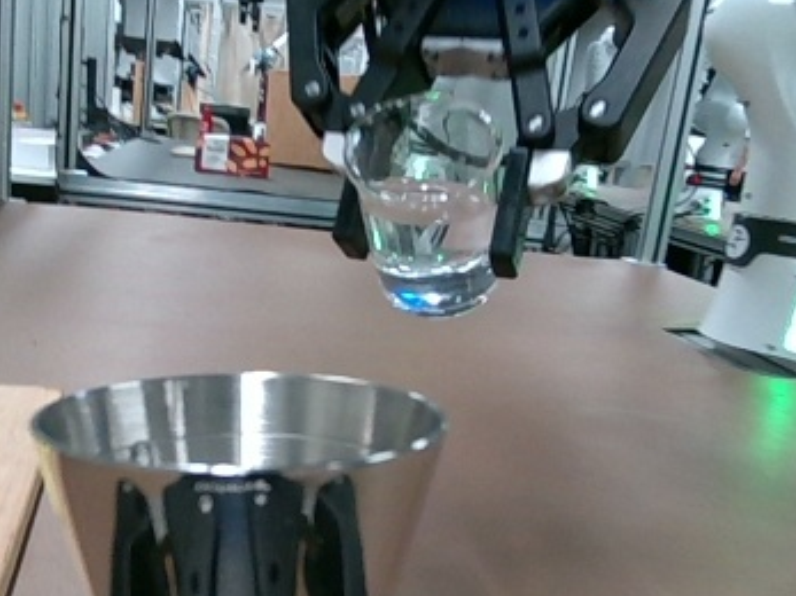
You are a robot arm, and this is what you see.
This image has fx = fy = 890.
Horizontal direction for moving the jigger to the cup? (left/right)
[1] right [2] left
[1]
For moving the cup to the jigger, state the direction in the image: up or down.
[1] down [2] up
[1]
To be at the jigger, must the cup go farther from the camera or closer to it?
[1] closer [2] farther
[1]
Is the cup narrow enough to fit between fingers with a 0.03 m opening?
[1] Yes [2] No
[2]
